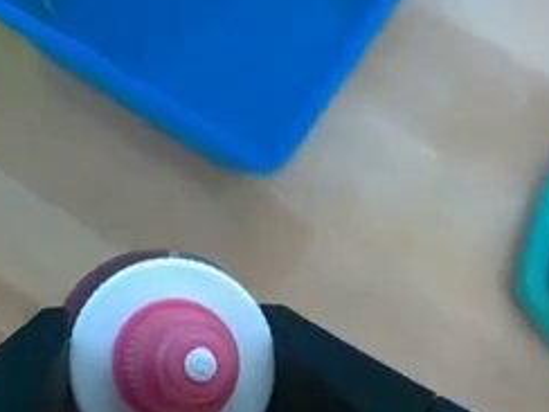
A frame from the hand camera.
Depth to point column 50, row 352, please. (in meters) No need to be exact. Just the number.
0.08
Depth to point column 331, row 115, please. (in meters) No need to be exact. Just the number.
0.26
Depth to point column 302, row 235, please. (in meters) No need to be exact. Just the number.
0.25
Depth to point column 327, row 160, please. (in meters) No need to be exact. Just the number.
0.26
